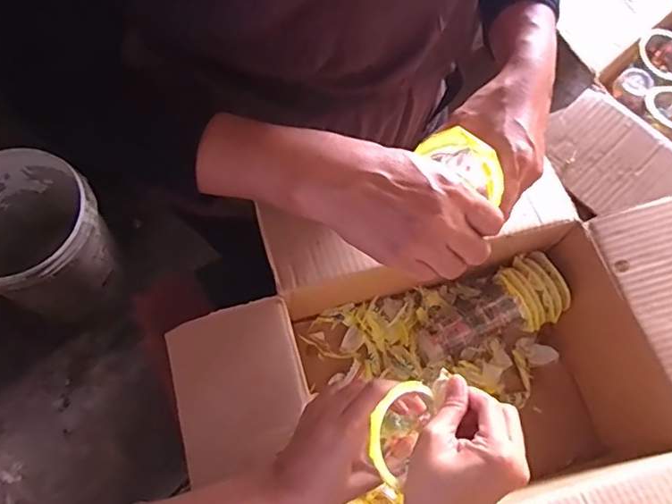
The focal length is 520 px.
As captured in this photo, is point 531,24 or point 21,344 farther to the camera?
point 21,344

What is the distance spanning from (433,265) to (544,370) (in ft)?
1.188

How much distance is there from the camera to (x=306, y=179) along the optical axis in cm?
33.7

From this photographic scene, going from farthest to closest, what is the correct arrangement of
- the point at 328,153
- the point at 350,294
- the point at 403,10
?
1. the point at 350,294
2. the point at 403,10
3. the point at 328,153

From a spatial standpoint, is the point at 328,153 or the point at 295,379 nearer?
the point at 328,153

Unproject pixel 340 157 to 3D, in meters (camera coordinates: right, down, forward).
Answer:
(0.003, -0.060, 0.337)

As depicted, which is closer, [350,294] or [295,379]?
[295,379]

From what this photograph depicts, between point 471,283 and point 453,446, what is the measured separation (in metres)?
0.323

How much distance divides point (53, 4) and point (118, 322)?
0.745 m

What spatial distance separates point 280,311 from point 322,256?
0.073 m

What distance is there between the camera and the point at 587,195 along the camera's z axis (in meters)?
0.620

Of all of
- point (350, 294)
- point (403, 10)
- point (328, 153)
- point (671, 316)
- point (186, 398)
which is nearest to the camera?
point (328, 153)

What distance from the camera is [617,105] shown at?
64.2cm

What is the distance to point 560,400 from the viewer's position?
638mm

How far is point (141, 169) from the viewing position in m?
1.218

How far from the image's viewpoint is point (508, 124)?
399 mm

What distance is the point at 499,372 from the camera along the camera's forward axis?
2.004 ft

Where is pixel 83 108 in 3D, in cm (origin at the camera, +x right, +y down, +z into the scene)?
(-52.4, -29.8, 105.6)

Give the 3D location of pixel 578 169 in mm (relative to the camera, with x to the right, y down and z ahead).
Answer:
(278, -95, 625)

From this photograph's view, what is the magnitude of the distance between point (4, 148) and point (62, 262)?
0.273 metres

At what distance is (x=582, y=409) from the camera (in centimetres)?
63.2

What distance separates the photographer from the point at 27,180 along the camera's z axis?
1.118m

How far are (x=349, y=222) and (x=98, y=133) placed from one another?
3.173 feet
